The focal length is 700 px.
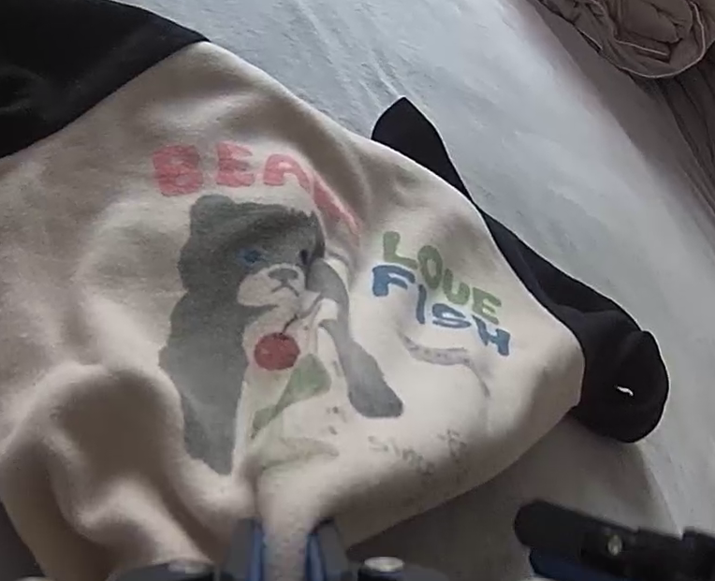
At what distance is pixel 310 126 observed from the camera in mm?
318

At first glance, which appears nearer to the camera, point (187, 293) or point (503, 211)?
point (187, 293)

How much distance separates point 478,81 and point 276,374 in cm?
50.2

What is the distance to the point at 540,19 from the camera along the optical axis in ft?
3.263

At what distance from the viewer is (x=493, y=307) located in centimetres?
32.5

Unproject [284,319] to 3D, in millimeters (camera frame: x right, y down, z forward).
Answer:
(-26, 10, 244)

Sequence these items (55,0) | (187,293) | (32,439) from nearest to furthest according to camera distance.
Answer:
(32,439) → (187,293) → (55,0)

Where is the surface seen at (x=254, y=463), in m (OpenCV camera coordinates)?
(-0.030, 0.050, 0.198)

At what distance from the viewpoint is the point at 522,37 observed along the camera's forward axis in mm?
856

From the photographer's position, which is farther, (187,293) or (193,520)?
(187,293)

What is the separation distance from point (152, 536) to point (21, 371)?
0.066 meters

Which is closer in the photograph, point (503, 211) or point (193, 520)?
point (193, 520)

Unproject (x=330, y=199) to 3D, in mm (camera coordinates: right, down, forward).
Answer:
(-11, -39, 302)

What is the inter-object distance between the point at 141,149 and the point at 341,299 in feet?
0.327

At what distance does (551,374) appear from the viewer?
1.017ft

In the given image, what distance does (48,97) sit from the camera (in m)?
0.254

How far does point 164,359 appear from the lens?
0.212 meters

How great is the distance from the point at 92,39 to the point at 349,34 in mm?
299

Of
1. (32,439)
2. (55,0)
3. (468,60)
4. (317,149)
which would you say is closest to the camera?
(32,439)

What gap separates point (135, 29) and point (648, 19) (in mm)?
1085

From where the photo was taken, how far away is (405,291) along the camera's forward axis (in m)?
0.296

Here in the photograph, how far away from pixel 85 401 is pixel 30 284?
0.055m

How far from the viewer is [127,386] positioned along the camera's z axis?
7.75 inches
